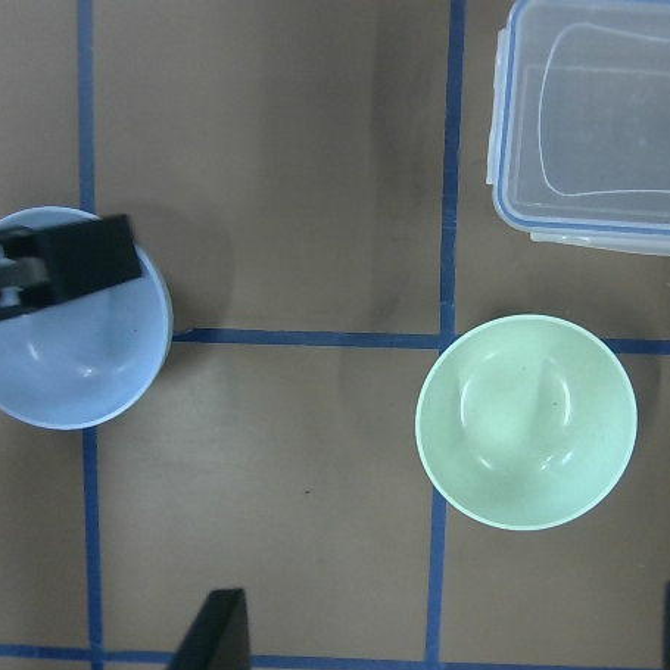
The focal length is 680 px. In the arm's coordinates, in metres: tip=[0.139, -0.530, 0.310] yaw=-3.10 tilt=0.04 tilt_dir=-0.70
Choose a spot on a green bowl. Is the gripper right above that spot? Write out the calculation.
Green bowl: at (526, 405)
Where the gripper would land: (432, 416)
Offset right in the picture: about 0.064 m
Offset up in the picture: about 0.001 m
Picture right, in the arm's axes = (cos(yaw), sin(yaw)) = (cos(-3.10), sin(-3.10)) = (-0.999, -0.042)
Picture up, in the arm's axes = (-sin(yaw), cos(yaw)) = (0.042, -0.999)
Move = offset right * picture right + offset up * picture up = 0.064 * (-0.999, -0.042) + 0.001 * (0.042, -0.999) = (-0.064, -0.004) m
Target = tip + move = (0.139, -0.530) + (-0.064, -0.004) = (0.075, -0.534) m
Length of the move = sqrt((-0.064)^2 + (-0.004)^2) = 0.064 m
Lined up (within 0.02 m)? 0.064 >= 0.02, so no
